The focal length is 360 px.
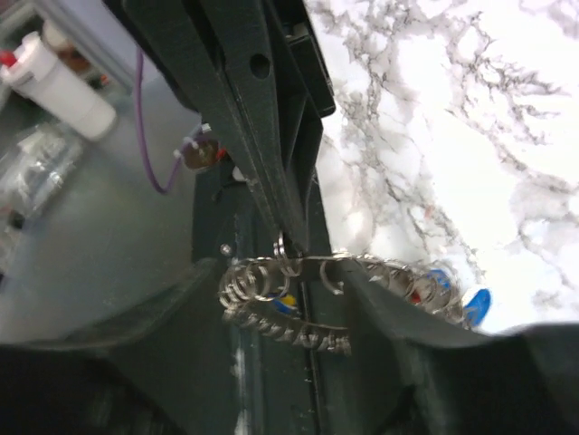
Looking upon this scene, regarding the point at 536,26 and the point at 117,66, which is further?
the point at 117,66

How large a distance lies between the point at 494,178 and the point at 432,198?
0.051 m

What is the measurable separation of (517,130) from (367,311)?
0.295 m

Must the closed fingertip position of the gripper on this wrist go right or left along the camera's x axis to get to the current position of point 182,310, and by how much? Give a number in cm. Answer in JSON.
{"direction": "left", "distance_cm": 2.5}

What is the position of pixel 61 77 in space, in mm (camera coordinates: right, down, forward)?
(-379, -234, 579)

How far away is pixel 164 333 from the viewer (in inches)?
3.38

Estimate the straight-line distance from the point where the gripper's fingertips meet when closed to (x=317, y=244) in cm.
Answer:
19.6

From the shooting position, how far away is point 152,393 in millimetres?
78

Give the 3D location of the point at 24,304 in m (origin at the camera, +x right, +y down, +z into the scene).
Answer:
(-0.389, 0.124, 0.511)

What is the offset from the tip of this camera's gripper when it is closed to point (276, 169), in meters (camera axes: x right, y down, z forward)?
(0.000, -0.041, 0.001)

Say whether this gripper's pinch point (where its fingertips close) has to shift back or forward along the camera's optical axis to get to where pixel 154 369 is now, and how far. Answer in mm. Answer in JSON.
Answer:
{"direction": "back", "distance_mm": 69}

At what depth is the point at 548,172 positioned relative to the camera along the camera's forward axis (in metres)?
0.276

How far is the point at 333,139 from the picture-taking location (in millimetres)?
398

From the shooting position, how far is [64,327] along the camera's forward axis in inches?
17.54

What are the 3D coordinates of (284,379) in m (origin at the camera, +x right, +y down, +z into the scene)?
(-0.006, 0.132, 0.293)

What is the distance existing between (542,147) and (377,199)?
139 mm

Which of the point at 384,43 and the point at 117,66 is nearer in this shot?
the point at 384,43

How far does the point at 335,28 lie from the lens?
499 millimetres

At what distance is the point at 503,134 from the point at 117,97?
0.703 metres

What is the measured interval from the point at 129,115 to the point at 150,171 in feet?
0.685

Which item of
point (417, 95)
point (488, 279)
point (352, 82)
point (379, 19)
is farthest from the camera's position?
point (379, 19)

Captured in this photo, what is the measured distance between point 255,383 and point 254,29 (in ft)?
0.885

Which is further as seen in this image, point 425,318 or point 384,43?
point 384,43

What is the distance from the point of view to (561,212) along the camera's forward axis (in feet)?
0.849

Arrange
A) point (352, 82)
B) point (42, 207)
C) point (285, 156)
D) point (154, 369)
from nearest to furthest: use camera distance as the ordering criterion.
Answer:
point (154, 369) < point (285, 156) < point (352, 82) < point (42, 207)

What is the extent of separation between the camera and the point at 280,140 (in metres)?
0.166

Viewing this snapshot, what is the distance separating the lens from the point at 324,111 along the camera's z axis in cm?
19.6
